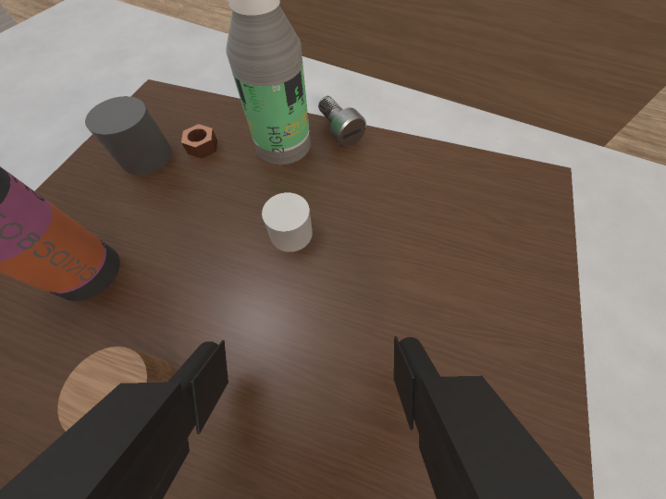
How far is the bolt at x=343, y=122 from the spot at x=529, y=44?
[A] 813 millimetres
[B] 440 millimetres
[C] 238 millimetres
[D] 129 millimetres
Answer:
[B] 440 millimetres
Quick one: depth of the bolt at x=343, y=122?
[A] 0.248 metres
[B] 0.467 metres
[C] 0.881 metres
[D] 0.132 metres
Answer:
[A] 0.248 metres
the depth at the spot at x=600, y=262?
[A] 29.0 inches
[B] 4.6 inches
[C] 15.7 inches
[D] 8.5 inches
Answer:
[D] 8.5 inches
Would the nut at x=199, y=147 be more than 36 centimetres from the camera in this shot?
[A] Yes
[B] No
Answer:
[B] No
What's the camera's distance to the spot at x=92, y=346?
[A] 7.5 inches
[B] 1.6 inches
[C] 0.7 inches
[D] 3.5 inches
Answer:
[A] 7.5 inches
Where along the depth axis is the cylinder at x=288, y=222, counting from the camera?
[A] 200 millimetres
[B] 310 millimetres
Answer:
[A] 200 millimetres
